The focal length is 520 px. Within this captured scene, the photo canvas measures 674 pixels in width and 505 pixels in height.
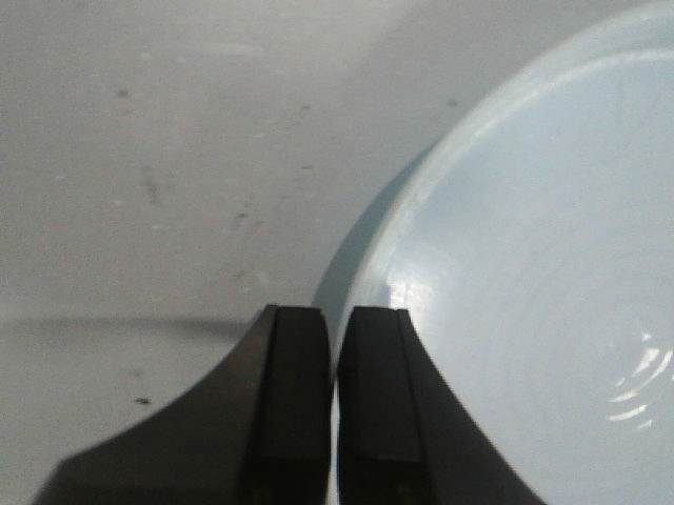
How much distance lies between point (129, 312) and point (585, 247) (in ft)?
0.390

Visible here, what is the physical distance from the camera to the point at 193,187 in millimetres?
114

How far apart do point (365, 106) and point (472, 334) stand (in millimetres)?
68

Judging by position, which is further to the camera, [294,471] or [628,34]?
[628,34]

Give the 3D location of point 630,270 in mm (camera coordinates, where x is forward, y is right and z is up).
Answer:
(147, 82, -12)

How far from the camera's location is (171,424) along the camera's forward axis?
71 mm

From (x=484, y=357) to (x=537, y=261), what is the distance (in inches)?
1.18

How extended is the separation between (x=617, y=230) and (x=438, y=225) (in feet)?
0.173

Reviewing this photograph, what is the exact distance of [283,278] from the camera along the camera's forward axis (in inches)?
4.90

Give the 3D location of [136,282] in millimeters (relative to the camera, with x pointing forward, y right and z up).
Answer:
(117, -45, -12)

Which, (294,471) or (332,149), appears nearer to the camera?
(294,471)

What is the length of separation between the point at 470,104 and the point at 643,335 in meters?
0.088

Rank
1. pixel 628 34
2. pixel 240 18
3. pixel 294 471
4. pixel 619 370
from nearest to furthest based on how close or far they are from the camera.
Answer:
pixel 294 471, pixel 240 18, pixel 628 34, pixel 619 370

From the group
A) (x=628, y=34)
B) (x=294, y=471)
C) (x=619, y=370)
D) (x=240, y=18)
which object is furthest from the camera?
(x=619, y=370)

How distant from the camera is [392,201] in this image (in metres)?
0.127

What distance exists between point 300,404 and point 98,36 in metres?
0.080

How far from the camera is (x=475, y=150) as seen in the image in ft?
0.424

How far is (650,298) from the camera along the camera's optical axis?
150 mm

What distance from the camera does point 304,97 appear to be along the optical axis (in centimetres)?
11.4

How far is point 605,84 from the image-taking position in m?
0.132

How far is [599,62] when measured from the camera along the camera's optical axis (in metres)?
0.130

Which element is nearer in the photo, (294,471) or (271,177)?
(294,471)

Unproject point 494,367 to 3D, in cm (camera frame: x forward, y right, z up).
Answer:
(14.5, 4.4, -3.9)
